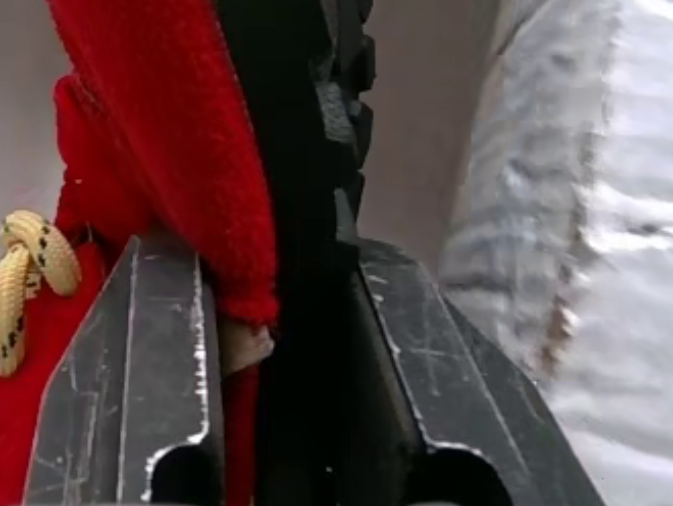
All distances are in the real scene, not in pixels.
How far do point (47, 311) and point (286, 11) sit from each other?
0.063 meters

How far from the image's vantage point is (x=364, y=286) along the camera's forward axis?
0.254 feet

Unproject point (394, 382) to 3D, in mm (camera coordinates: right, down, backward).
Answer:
(5, 11, -68)

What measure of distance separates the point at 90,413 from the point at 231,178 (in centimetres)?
2.3

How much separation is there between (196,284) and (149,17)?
0.077 ft

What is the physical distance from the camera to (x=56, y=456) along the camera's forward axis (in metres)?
0.059

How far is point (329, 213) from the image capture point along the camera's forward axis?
7.5cm

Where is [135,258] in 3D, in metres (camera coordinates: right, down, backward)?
(-0.019, 0.000, -0.074)

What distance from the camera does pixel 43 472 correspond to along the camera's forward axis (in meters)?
0.058

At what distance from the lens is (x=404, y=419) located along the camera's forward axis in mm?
66

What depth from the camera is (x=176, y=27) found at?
0.211 feet

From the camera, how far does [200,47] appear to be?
65mm

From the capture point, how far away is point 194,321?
2.64 inches

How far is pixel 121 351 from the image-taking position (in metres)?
0.064

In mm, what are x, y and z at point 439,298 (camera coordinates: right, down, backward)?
(9, 4, -78)
